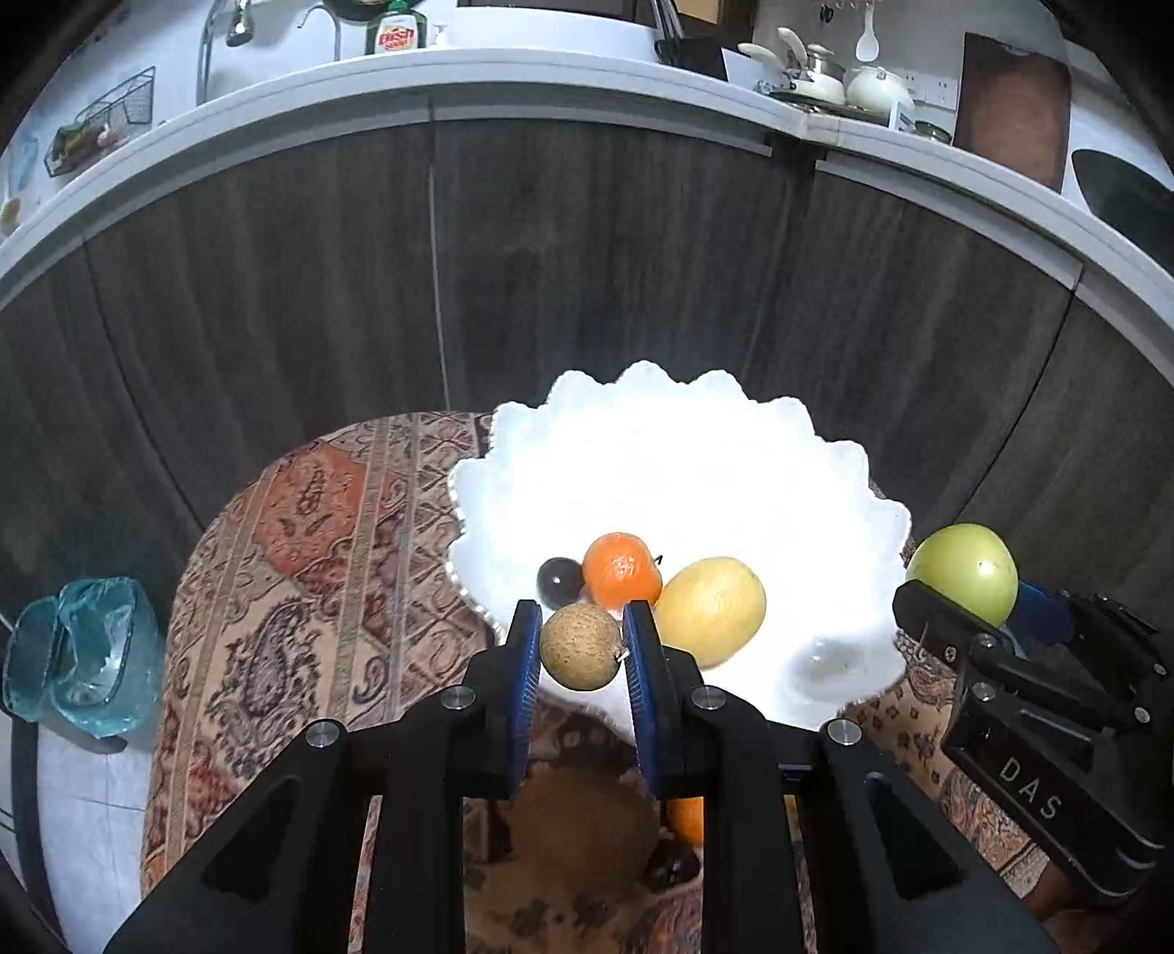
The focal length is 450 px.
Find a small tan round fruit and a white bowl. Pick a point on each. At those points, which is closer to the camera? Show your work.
Small tan round fruit: at (580, 637), depth ≈ 10.8 cm
White bowl: at (698, 468), depth ≈ 33.8 cm
Depths: 10.8 < 33.8
Answer: small tan round fruit
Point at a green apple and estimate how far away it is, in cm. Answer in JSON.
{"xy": [963, 561], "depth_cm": 11.0}
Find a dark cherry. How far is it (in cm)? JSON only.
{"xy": [560, 577], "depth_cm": 24.2}
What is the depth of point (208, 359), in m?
0.34
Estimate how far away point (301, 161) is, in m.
0.26
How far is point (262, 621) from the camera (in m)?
0.23
